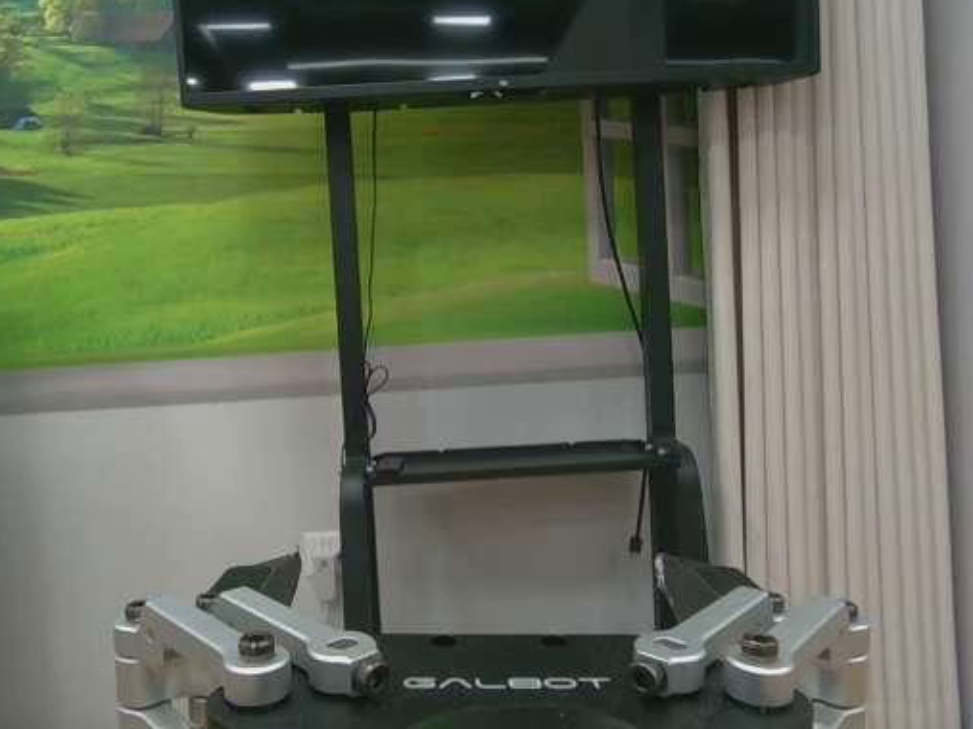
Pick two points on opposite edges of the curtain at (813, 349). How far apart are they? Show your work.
Physical size: about 36.6 cm
Endpoints: (708, 355), (938, 343)
Size in pixels = sqrt((938 - 708)^2 + (355 - 343)^2) = 230 px
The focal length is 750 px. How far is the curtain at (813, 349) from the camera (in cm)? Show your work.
Depth = focal length * physical size / size in pixels = 750 * 36.6 / 230 = 119.3 cm
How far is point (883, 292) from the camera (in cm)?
120.1
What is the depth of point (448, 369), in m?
1.379
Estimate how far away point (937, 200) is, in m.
1.230
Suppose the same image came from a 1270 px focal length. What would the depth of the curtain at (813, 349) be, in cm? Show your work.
Depth = focal length * physical size / size in pixels = 1270 * 36.6 / 230 = 202.1 cm
